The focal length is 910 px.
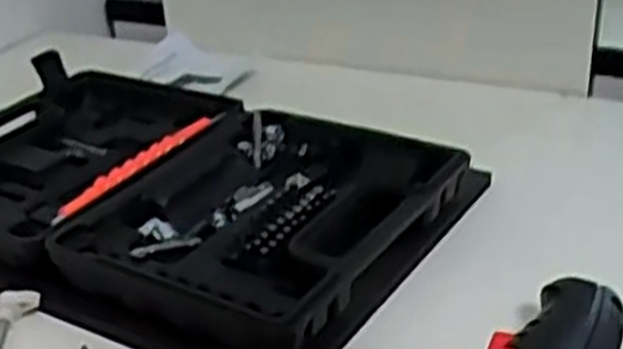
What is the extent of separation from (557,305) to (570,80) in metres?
0.43

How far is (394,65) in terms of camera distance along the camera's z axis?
784 millimetres

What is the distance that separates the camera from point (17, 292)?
0.49 m

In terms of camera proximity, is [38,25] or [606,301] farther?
[38,25]

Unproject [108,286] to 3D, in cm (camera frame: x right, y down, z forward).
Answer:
(-10.6, 5.8, 46.7)

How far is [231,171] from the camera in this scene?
0.59 meters

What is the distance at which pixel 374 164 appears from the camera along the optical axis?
60.2cm

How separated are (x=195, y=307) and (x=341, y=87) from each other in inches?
17.55

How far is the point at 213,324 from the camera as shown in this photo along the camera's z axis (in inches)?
17.26

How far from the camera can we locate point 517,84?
0.77 metres

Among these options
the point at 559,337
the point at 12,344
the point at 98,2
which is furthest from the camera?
the point at 98,2

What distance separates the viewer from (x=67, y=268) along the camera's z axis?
19.09 inches

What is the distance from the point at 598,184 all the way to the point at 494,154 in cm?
22.0

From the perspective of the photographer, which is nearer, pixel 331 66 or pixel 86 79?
pixel 86 79

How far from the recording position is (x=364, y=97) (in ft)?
2.82

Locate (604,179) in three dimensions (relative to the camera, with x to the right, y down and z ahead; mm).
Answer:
(232, 5, 734)

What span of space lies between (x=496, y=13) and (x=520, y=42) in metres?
0.05

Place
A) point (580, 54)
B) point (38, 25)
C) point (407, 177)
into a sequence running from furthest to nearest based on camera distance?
point (38, 25) → point (580, 54) → point (407, 177)

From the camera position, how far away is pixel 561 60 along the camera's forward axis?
2.607 feet

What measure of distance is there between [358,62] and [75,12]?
41.8 cm

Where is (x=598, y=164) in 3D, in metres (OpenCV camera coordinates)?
(0.222, -0.008, 0.716)

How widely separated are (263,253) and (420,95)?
38.9 centimetres

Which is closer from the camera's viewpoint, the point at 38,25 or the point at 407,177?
the point at 407,177
